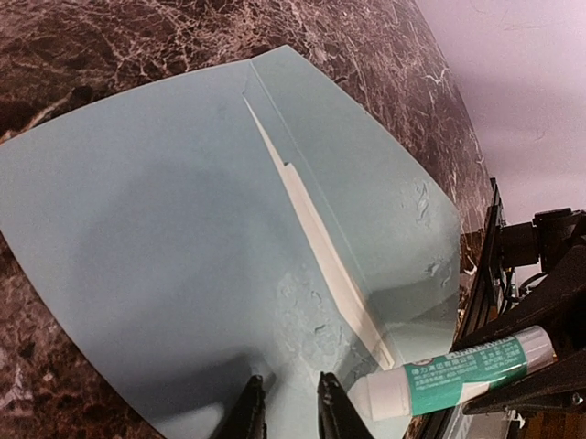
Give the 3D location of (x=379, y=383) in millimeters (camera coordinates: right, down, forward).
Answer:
(37, 64, 108)

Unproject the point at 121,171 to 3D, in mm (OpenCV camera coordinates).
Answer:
(-46, -14, 79)

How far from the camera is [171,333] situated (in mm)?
80

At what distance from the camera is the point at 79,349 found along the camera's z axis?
0.207 feet

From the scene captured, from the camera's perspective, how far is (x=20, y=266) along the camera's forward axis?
0.187 ft

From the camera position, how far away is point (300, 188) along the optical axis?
0.12 m

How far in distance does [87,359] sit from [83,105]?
0.07m

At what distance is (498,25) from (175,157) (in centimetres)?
62.7

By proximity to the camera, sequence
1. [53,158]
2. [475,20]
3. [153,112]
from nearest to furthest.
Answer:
[53,158]
[153,112]
[475,20]

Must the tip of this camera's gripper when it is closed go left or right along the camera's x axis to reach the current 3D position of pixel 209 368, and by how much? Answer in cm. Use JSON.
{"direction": "left", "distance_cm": 2.5}

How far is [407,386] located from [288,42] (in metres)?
0.17

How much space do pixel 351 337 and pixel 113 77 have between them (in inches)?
5.37

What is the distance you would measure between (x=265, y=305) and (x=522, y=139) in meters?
0.61

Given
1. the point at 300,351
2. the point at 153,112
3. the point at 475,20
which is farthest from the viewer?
the point at 475,20

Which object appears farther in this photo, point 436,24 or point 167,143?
point 436,24

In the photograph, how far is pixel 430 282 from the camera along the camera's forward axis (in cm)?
14.5

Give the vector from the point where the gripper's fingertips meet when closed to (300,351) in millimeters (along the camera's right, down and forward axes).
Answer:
(3, -5, 18)

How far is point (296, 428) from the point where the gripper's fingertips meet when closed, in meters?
0.03

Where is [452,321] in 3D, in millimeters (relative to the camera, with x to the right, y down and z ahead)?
(92, 55, 150)

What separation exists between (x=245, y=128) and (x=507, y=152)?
59.6cm

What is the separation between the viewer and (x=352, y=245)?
0.14 m

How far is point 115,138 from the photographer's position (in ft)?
0.26

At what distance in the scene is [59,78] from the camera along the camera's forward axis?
6.8cm

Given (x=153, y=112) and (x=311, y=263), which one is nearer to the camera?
(x=153, y=112)

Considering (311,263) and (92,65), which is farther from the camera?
(311,263)

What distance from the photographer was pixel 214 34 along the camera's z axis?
0.364 feet

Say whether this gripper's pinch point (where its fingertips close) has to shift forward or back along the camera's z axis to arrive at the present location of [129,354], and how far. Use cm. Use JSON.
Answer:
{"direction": "back", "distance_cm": 2.1}
